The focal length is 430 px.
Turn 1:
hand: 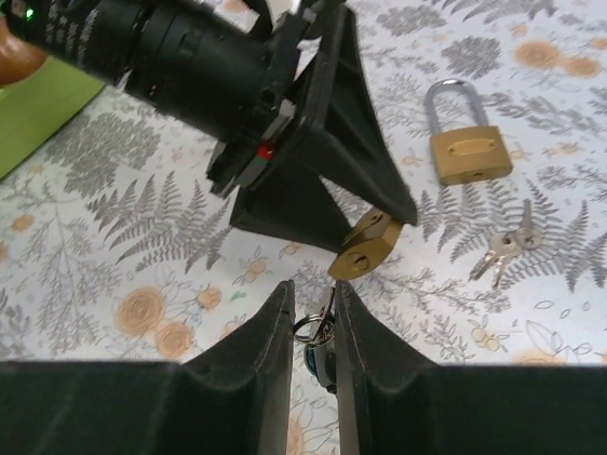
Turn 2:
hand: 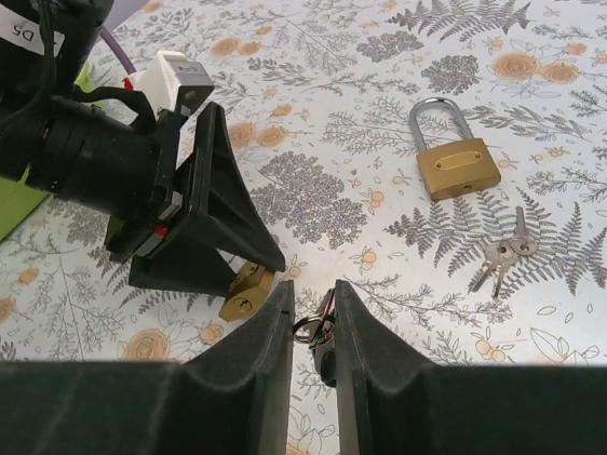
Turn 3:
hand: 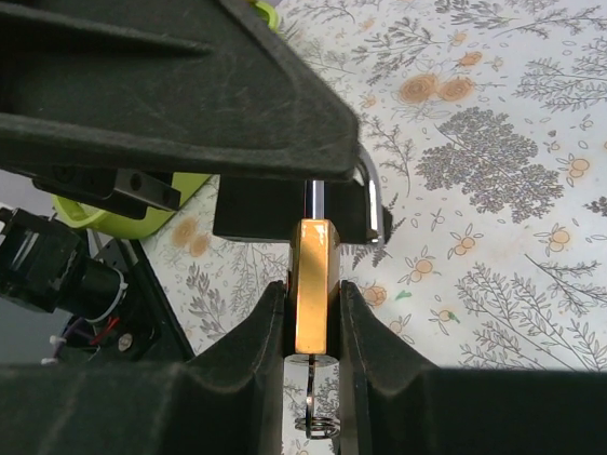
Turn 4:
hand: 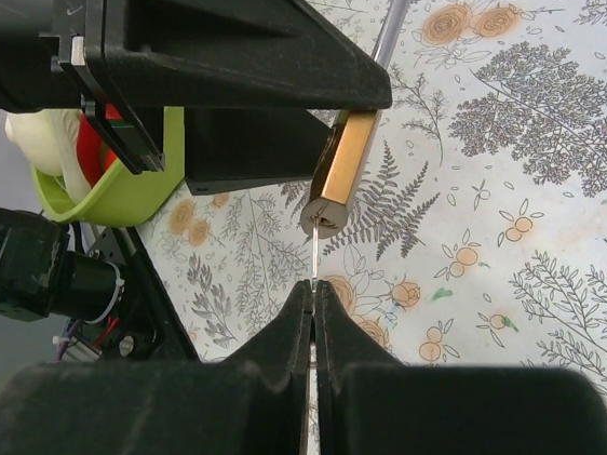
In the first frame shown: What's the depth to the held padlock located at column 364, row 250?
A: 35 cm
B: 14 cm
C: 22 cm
C
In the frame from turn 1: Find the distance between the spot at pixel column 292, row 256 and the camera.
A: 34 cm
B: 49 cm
A
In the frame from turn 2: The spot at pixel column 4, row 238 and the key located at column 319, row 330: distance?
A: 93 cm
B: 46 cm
B
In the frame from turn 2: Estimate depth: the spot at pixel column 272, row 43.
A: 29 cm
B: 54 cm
B
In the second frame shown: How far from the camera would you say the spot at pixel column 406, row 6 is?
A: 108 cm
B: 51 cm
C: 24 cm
B
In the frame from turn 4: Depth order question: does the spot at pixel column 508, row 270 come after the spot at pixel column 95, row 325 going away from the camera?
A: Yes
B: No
B
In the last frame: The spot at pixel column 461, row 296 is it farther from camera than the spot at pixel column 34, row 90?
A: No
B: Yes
B
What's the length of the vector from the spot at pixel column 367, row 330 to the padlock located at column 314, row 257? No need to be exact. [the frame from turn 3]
3 cm
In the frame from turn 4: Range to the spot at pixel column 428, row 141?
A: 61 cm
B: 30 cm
B
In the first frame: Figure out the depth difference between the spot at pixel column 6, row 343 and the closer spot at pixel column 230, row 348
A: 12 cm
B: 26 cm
B
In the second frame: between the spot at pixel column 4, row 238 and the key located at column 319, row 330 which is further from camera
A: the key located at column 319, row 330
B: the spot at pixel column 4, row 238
B
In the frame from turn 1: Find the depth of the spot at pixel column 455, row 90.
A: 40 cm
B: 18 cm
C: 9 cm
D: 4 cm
A
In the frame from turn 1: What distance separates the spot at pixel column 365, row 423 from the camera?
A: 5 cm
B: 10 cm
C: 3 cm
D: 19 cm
A
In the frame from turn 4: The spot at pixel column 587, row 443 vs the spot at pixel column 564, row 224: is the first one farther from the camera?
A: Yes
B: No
B
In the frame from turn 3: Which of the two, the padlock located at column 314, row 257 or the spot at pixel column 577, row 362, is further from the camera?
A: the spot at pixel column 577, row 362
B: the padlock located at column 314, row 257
A
